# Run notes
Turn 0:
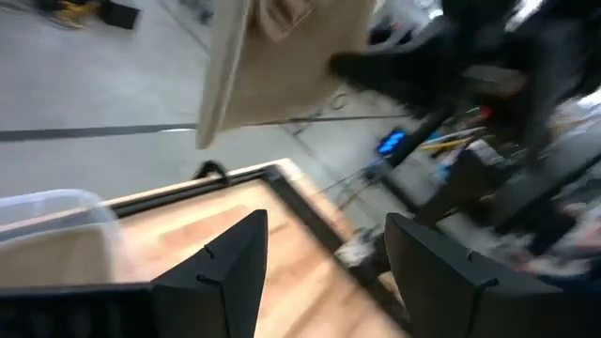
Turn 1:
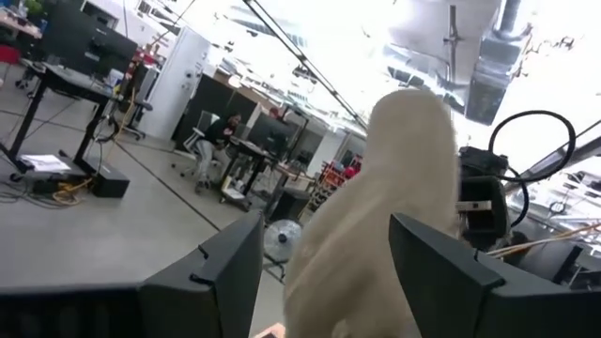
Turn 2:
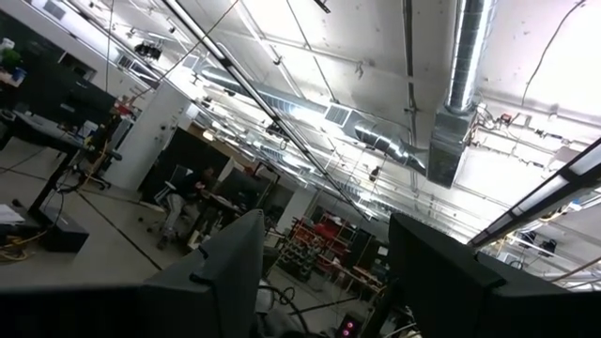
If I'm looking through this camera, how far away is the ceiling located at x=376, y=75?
2.61 m.
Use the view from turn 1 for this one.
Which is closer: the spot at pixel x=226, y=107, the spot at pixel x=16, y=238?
The spot at pixel x=16, y=238.
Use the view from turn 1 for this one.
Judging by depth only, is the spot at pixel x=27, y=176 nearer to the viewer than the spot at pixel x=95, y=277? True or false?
False.
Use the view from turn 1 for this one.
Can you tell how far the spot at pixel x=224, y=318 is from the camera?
0.07 m.
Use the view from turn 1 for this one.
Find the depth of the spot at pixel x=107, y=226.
2.55 m.
